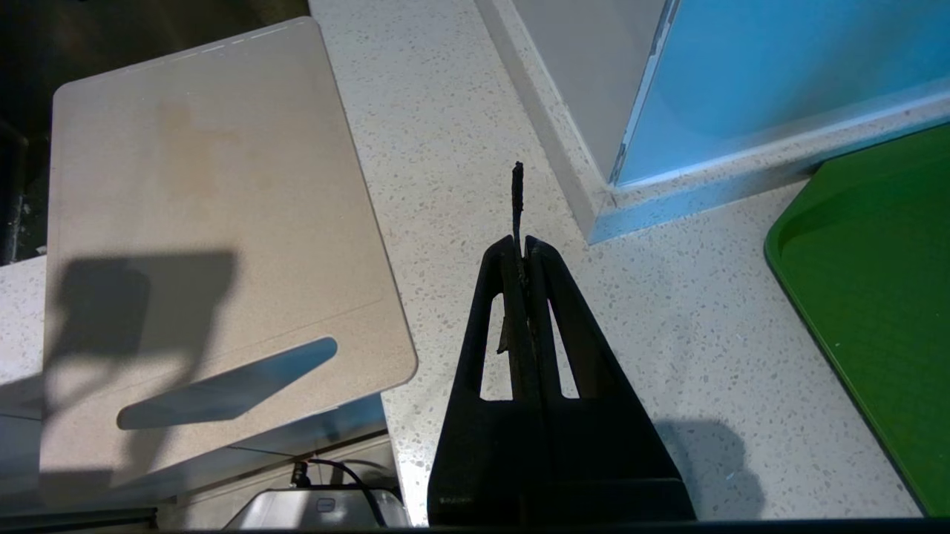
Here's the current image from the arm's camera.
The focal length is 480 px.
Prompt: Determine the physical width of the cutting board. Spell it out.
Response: ten inches

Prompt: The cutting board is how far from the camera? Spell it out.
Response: fifteen inches

